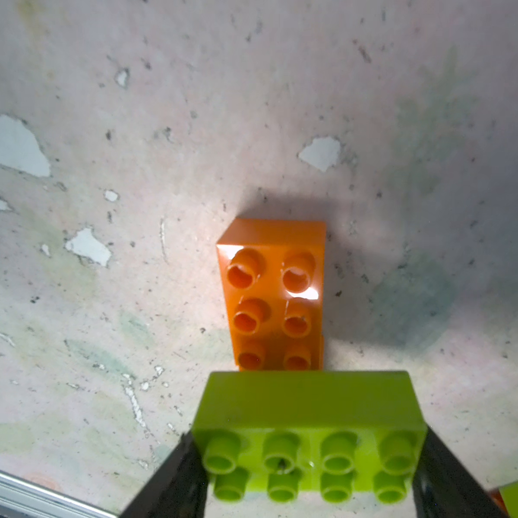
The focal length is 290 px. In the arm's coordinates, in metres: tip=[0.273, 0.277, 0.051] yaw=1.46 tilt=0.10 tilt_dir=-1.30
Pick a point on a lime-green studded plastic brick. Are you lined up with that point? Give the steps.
Lime-green studded plastic brick: at (310, 404)
Going straight down, the gripper lands at: (303, 433)
Offset right in the image ≈ 0.002 m
Offset up in the image ≈ 0.024 m
Image right, in the arm's axes = (cos(yaw), sin(yaw)) = (cos(1.46), sin(1.46)) = (0.111, 0.994)
Image up, in the arm's axes = (-sin(yaw), cos(yaw)) = (-0.994, 0.111)
Move = offset right · image right + offset up · image up = 0.002 · (0.111, 0.994) + 0.024 · (-0.994, 0.111) = (-0.024, 0.005) m
Goal = tip + move = (0.273, 0.277) + (-0.024, 0.005) = (0.249, 0.282) m
Length of the move = √((-0.024)² + 0.005²) = 0.025 m
Lined up (within 0.02 m)? 0.025 ≥ 0.02, so no
